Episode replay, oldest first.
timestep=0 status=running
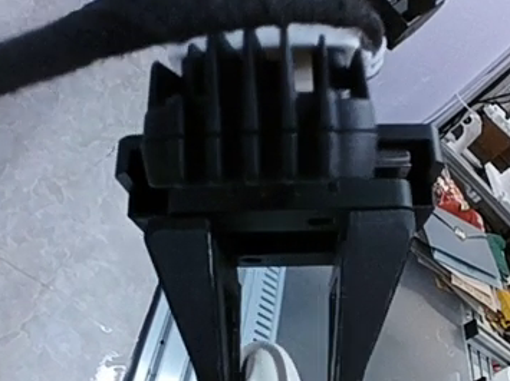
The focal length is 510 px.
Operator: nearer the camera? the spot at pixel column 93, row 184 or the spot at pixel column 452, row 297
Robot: the spot at pixel column 93, row 184
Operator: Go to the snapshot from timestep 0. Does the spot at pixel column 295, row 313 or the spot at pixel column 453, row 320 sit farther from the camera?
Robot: the spot at pixel column 453, row 320
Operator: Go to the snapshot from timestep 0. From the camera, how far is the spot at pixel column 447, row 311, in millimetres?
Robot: approx. 766 mm
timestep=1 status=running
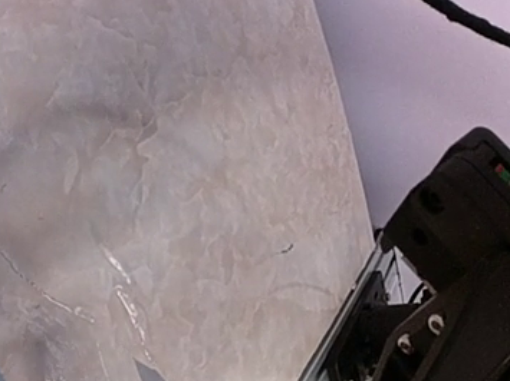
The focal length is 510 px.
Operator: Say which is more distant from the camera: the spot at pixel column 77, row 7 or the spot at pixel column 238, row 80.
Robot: the spot at pixel column 238, row 80
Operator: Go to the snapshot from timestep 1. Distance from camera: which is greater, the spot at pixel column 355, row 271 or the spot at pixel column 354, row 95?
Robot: the spot at pixel column 354, row 95
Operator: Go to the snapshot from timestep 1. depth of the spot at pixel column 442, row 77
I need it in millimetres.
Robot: approx. 595 mm
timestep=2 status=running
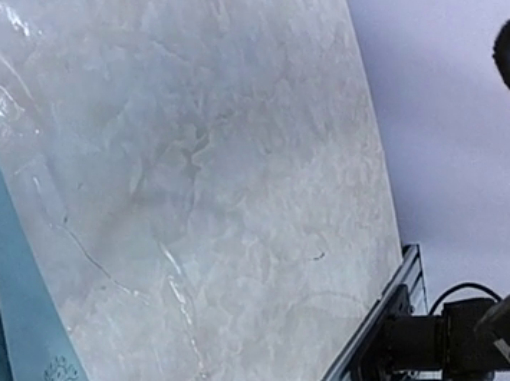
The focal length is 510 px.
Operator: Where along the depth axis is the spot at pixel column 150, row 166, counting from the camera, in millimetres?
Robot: approx. 266 mm
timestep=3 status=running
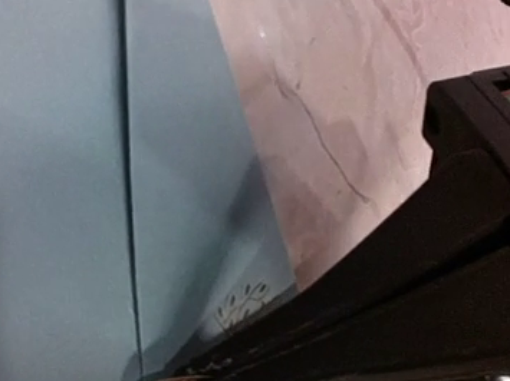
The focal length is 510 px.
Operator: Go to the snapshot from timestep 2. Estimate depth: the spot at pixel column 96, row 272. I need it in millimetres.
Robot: approx. 224 mm
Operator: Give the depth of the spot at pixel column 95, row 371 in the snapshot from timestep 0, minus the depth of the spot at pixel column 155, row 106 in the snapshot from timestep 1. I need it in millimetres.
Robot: 82 mm
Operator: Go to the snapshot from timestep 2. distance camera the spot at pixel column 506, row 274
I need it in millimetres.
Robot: approx. 658 mm
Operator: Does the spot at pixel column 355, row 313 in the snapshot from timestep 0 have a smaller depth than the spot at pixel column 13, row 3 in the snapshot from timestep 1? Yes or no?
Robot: yes
